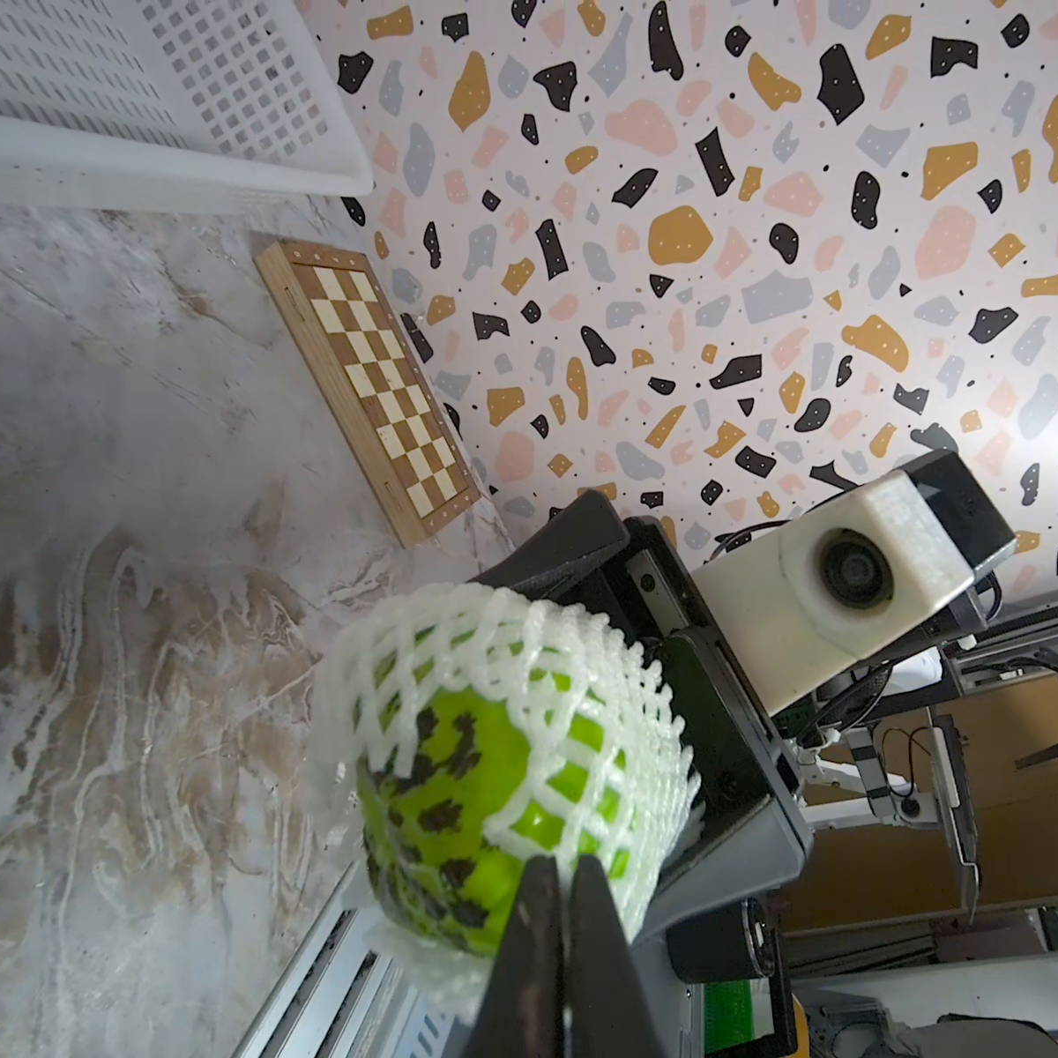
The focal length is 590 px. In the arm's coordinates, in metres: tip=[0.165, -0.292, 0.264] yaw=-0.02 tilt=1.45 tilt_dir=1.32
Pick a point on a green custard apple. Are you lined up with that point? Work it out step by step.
Green custard apple: at (459, 816)
Spot straight below the gripper: (455, 914)
Error right in the picture: about -0.009 m
Error up in the picture: about 0.011 m
Picture right, in the arm's axes = (cos(yaw), sin(yaw)) = (cos(-0.02), sin(-0.02)) = (1.000, -0.020)
Picture up, in the arm's axes = (-sin(yaw), cos(yaw)) = (0.020, 1.000)
Move = error right * picture right + error up * picture up = -0.009 * (1.000, -0.020) + 0.011 * (0.020, 1.000) = (-0.009, 0.011) m
Target = tip + move = (0.165, -0.292) + (-0.009, 0.011) = (0.156, -0.281) m
Length of the move = sqrt((-0.009)^2 + 0.011^2) = 0.014 m
Lined up (within 0.02 m)? 0.014 < 0.02, so yes
